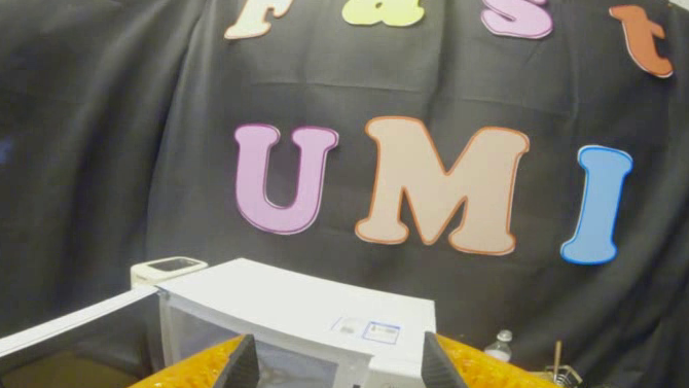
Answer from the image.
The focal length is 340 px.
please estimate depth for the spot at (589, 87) 56.4 centimetres
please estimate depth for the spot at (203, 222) 84.2 centimetres
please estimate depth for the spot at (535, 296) 61.0 centimetres
